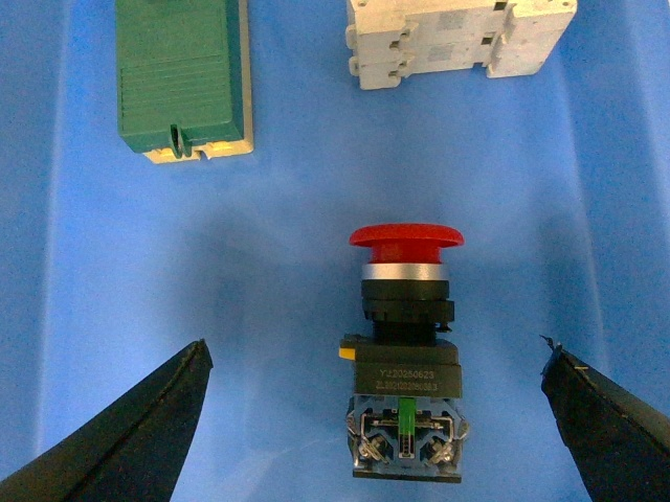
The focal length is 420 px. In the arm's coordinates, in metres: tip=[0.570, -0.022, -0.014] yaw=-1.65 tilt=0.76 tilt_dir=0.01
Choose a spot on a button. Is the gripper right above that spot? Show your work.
Button: at (402, 365)
Where the gripper would land: (370, 347)
Gap right in the image ~ 0.010 m
Gap up in the image ~ -0.005 m
Image right, in the arm's axes = (cos(yaw), sin(yaw)) = (cos(-1.65), sin(-1.65)) = (-0.079, -0.997)
Image up, in the arm's axes = (-sin(yaw), cos(yaw)) = (0.997, -0.079)
Move = gap right * image right + gap up * image up = 0.010 * (-0.079, -0.997) + (-0.005) * (0.997, -0.079) = (-0.006, -0.010) m
New position = tip + move = (0.570, -0.022) + (-0.006, -0.010) = (0.564, -0.032) m
Distance to move = sqrt((-0.006)**2 + (-0.010)**2) = 0.012 m
Lined up (within 0.02 m)? 0.012 < 0.02, so yes
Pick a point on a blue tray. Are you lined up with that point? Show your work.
Blue tray: at (85, 263)
Where the gripper would land: (370, 347)
Gap right in the image ~ -0.118 m
Gap up in the image ~ 0.034 m
Image right, in the arm's axes = (cos(yaw), sin(yaw)) = (cos(-1.65), sin(-1.65)) = (-0.079, -0.997)
Image up, in the arm's axes = (-sin(yaw), cos(yaw)) = (0.997, -0.079)
Move = gap right * image right + gap up * image up = -0.118 * (-0.079, -0.997) + 0.034 * (0.997, -0.079) = (0.043, 0.115) m
New position = tip + move = (0.570, -0.022) + (0.043, 0.115) = (0.613, 0.093) m
Distance to move = sqrt(0.043**2 + 0.115**2) = 0.123 m
Lined up (within 0.02 m)? 0.123 >= 0.02, so no
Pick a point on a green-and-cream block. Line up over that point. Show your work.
Green-and-cream block: at (183, 77)
Where the gripper would land: (370, 347)
Gap right in the image ~ -0.067 m
Gap up in the image ~ 0.096 m
Image right, in the arm's axes = (cos(yaw), sin(yaw)) = (cos(-1.65), sin(-1.65)) = (-0.079, -0.997)
Image up, in the arm's axes = (-sin(yaw), cos(yaw)) = (0.997, -0.079)
Move = gap right * image right + gap up * image up = -0.067 * (-0.079, -0.997) + 0.096 * (0.997, -0.079) = (0.101, 0.059) m
New position = tip + move = (0.570, -0.022) + (0.101, 0.059) = (0.671, 0.037) m
Distance to move = sqrt(0.101**2 + 0.059**2) = 0.117 m
Lined up before moving (within 0.02 m)? 0.117 >= 0.02, so no
